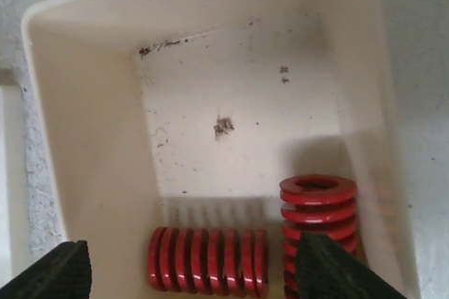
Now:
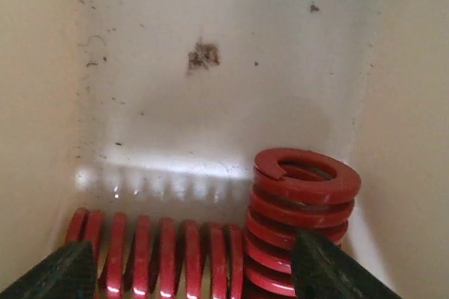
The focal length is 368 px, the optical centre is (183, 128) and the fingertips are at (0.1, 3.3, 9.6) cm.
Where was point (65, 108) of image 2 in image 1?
[149, 174]
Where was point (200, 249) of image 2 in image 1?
[236, 247]
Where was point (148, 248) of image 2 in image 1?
[201, 250]
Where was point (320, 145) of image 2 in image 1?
[320, 168]
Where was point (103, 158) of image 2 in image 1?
[176, 202]
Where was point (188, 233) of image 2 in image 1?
[226, 238]
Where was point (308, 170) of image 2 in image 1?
[317, 185]
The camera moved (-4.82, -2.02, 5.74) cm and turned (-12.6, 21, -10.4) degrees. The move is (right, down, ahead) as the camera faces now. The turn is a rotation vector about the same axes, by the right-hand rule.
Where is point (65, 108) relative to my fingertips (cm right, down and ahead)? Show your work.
In image 1: (149, 174)
Lens distortion: small
Corrected for the turn = (149, 174) rotated by (12.6, -21, 10.4) degrees = (0, 72)
Disparity in x = 0 − 65 = -65 px
Pixels from centre = 0 − 183 = -183 px
Depth = (focal length × move right − pixels from centre × move ahead) ÷ disparity = (368 × (-4.82) − (-183) × 5.74) ÷ (-65) = (-1773.76 − (-1050.42)) ÷ (-65) = -723.34 ÷ (-65) = 11.1 cm
Right of the camera = (x − centre x) × depth ÷ focal length = (65 − 183) × 11.1 ÷ 368 = -3.6 cm
Down from the camera = (y − centre y) × depth ÷ focal length = (108 − 128) × 11.1 ÷ 368 = -0.6 cm
From the fingertips = (right, down, depth) − fingertips = (-3.6, -0.6, 11.1) − (0.1, 3.3, 9.6) = (-3.7, -3.9, 1.5) cm
Between the fingers? no
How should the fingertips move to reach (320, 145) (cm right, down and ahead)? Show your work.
In image 1: (320, 168)
Lens distortion: small
Corrected for the turn = (320, 168) rotated by (12.6, -21, 10.4) degrees = (178, 97)
Disparity in x = 178 − 320 = -142 px
Pixels from centre = 178 − 183 = -5 px
Depth = (focal length × move right − pixels from centre × move ahead) ÷ disparity = (368 × (-4.82) − (-5) × 5.74) ÷ (-142) = (-1773.76 − (-28.7)) ÷ (-142) = -1745.06 ÷ (-142) = 12.3 cm
Right of the camera = (x − centre x) × depth ÷ focal length = (320 − 183) × 12.3 ÷ 368 = 4.6 cm
Down from the camera = (y − centre y) × depth ÷ focal length = (145 − 128) × 12.3 ÷ 368 = 0.6 cm
From the fingertips = (right, down, depth) − fingertips = (4.6, 0.6, 12.3) − (0.1, 3.3, 9.6) = (4.5, -2.7, 2.7) cm
Between the fingers? no
